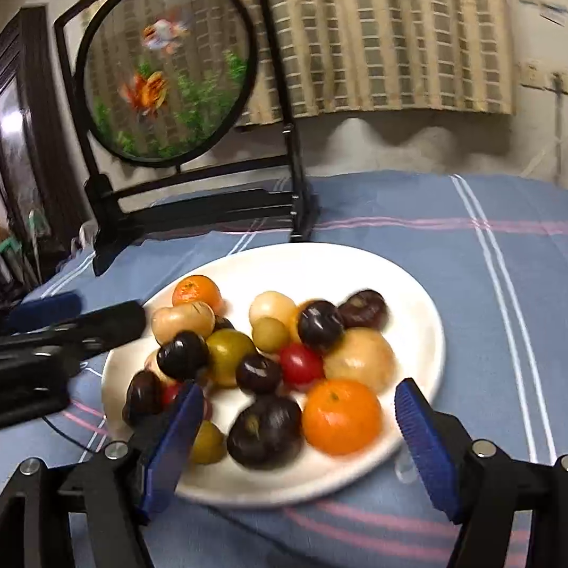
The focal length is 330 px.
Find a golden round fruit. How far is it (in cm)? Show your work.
Location: (271, 337)
Edges: (252, 335), (289, 335)
Span in the image = 289 - 252 = 37 px
Actual span ~ 2.5 cm
Distance = focal length * actual span / span in the image = 330 * 2.5 / 37 = 22.3 cm
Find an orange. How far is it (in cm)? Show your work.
Location: (342, 414)
Edges: (302, 417), (382, 417)
Span in the image = 382 - 302 = 80 px
Actual span ~ 4.2 cm
Distance = focal length * actual span / span in the image = 330 * 4.2 / 80 = 17.3 cm
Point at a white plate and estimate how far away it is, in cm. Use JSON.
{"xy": [298, 270], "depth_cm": 31.7}
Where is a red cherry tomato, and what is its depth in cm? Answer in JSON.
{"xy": [301, 364], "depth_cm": 20.5}
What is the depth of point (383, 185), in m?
0.49
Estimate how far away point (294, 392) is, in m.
0.21
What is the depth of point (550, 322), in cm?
20.5
